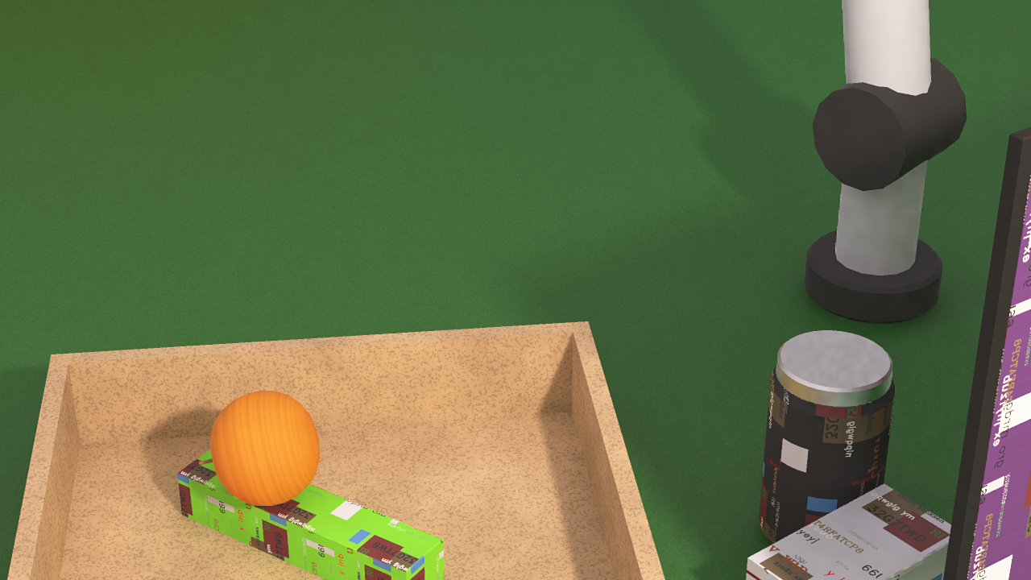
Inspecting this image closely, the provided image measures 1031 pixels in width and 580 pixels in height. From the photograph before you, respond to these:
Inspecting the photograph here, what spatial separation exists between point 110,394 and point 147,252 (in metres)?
0.31

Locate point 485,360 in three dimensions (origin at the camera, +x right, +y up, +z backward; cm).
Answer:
(-2.3, -5.3, -136.7)

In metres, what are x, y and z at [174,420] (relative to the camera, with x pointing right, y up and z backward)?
(-0.256, -0.098, -1.361)

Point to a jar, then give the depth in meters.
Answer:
(824, 428), 1.183 meters

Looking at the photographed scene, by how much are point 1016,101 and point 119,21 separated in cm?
101.5

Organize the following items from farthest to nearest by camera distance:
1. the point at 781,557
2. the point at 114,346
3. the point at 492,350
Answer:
the point at 114,346, the point at 492,350, the point at 781,557

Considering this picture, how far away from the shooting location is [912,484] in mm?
1322

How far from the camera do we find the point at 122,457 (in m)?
1.35

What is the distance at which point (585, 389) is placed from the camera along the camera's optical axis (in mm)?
1315

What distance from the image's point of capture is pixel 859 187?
1471mm

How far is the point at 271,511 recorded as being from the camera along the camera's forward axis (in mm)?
1226

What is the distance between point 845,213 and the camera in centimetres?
151.5

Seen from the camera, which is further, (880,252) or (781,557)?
(880,252)

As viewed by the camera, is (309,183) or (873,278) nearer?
(873,278)

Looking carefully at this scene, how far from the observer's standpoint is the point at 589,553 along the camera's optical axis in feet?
4.09

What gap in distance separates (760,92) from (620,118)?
0.17m

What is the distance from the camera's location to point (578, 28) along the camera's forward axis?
2090 mm

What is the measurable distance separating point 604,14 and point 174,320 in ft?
2.62
